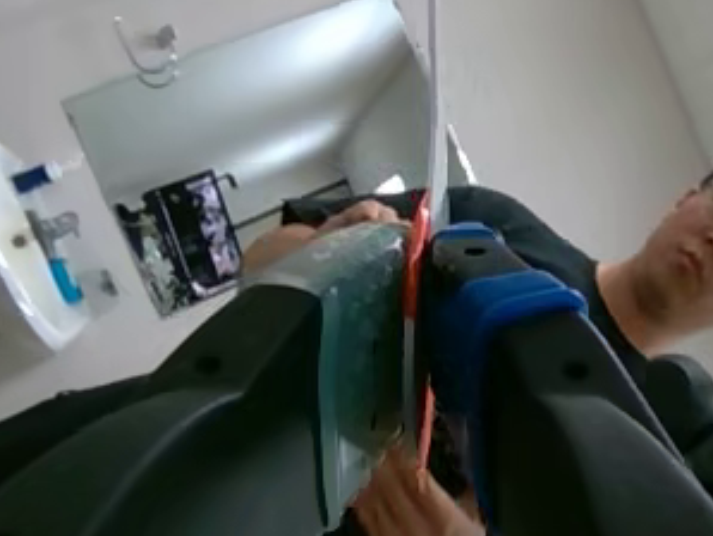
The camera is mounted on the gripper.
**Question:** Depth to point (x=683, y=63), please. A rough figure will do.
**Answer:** Depth: 2.4 meters.

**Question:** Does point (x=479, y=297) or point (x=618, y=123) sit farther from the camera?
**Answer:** point (x=618, y=123)

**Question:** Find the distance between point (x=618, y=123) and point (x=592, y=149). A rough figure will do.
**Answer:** Roughly 0.1 meters in a straight line.

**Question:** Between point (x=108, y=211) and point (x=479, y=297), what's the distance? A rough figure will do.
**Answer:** Approximately 2.4 meters.

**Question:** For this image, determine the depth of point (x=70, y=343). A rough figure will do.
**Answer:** Depth: 2.3 meters.

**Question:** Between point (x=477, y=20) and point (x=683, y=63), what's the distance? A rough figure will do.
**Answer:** I get 0.6 meters.

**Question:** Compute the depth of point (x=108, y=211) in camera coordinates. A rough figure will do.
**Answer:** The camera is 2.4 meters from point (x=108, y=211).

